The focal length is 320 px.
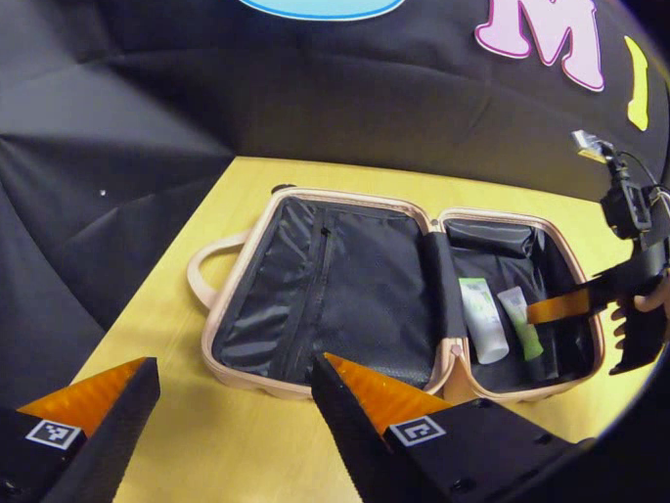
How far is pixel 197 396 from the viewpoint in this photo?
264mm

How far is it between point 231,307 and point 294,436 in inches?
6.46

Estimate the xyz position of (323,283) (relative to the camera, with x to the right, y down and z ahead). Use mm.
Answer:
(-12, 41, 354)

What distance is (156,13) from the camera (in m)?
0.290

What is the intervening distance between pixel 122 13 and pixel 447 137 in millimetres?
612

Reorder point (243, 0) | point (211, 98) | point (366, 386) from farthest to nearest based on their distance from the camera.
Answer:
point (211, 98) > point (243, 0) > point (366, 386)

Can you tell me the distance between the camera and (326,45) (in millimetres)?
366

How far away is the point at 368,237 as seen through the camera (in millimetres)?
413

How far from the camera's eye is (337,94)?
44.2 cm

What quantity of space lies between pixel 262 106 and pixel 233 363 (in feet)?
1.440

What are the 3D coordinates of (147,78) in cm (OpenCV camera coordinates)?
(-30.3, -34.3, 39.1)

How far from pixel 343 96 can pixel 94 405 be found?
20.22 inches

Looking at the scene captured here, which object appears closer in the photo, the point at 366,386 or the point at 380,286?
the point at 366,386

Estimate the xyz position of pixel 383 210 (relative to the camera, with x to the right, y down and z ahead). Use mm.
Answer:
(73, -64, 452)

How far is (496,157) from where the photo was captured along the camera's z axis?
0.532m

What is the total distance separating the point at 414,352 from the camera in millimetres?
298

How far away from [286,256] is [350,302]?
0.098 m

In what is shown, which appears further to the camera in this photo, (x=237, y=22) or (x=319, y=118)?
(x=319, y=118)

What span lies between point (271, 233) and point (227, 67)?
312 mm

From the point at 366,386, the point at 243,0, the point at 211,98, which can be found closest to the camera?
the point at 366,386

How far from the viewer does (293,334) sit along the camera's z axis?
30.3 centimetres

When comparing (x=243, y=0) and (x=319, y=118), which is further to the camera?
(x=319, y=118)

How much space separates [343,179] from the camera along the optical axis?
57.4 cm
